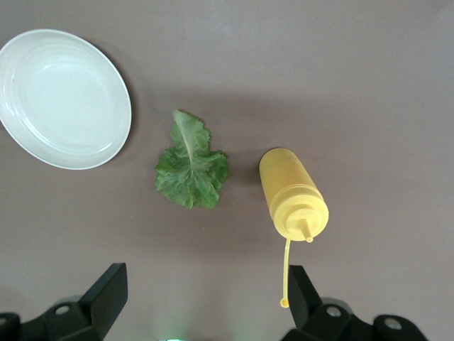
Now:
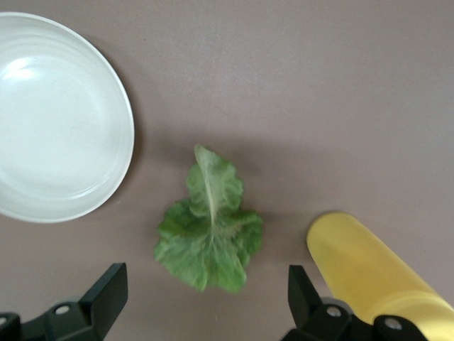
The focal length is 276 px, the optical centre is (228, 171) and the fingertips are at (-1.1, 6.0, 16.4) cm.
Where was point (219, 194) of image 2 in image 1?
[192, 141]
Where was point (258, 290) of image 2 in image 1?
[230, 206]
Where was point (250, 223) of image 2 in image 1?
[216, 159]
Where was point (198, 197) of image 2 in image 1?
[179, 144]
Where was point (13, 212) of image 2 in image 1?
[58, 164]
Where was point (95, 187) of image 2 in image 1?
[109, 143]
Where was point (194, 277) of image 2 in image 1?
[184, 200]
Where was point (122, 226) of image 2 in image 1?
[131, 169]
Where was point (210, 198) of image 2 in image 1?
[186, 144]
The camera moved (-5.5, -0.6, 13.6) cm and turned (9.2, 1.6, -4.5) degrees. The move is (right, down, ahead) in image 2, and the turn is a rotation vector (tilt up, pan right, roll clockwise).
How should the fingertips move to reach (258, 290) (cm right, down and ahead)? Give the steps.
Match in image 1: (230, 206)
Lens distortion: small
Without the rotation = (230, 206) rotated by (-9.2, -1.6, 4.5) degrees = (218, 252)
Parallax in x = 218 - 258 = -40 px
Pixels from centre = 218 - 228 = -10 px
Depth = (focal length * move right - pixels from centre * move ahead) / parallax = (276 * (-5.5) - (-10) * 13.6) / (-40) = (-1518 - (-136)) / (-40) = -1382 / (-40) = 34.5 cm
Right of the camera = (x - centre x) * depth / focal length = (258 - 228) * 34.5 / 276 = 3.8 cm
Down from the camera = (y - centre y) * depth / focal length = (290 - 171) * 34.5 / 276 = 14.9 cm
From the fingertips = (right, down, depth) - fingertips = (3.8, 14.9, 34.5) - (-1.1, 6.0, 16.4) = (4.9, 8.9, 18.1) cm
Between the fingers? no
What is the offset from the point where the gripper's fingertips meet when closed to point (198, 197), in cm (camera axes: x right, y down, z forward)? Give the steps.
Match in image 1: (179, 144)
Lens distortion: small
Without the rotation = (179, 144) rotated by (-9.2, -1.6, 4.5) degrees = (172, 184)
Parallax in x = 172 - 198 = -26 px
Pixels from centre = 172 - 228 = -56 px
Depth = (focal length * move right - pixels from centre * move ahead) / parallax = (276 * (-5.5) - (-56) * 13.6) / (-26) = (-1518 - (-761.6)) / (-26) = -756.4 / (-26) = 29.1 cm
Right of the camera = (x - centre x) * depth / focal length = (198 - 228) * 29.1 / 276 = -3.2 cm
Down from the camera = (y - centre y) * depth / focal length = (197 - 171) * 29.1 / 276 = 2.7 cm
From the fingertips = (right, down, depth) - fingertips = (-3.2, 2.7, 29.1) - (-1.1, 6.0, 16.4) = (-2.1, -3.3, 12.7) cm
Between the fingers? no
